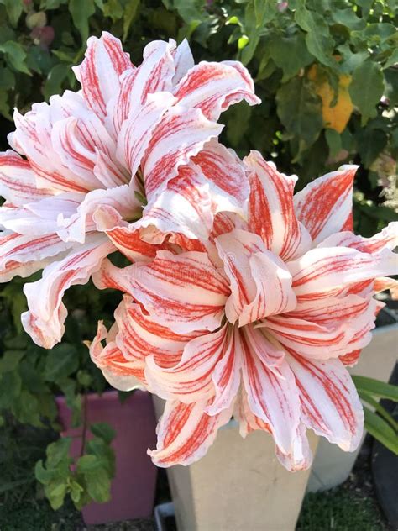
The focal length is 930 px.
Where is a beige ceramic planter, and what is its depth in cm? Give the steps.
Pixel: (238, 486)
Endpoints: (170, 485), (305, 486)
Apparent span = √((305 - 170)² + (486 - 485)²) = 135 px
Actual span ≈ 18.5 cm
Distance = focal length × actual span / apparent span = 930 × 18.5 / 135 = 127.4 cm
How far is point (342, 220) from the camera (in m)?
0.823
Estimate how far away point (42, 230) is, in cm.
77.1
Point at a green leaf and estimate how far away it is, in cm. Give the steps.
Pixel: (300, 109)
Endpoints: (290, 80), (311, 144)
Apparent span = √((311 - 290)² + (144 - 80)²) = 67 px
Actual span ≈ 8.0 cm
Distance = focal length × actual span / apparent span = 930 × 8.0 / 67 = 111.0 cm
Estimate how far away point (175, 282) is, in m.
0.763
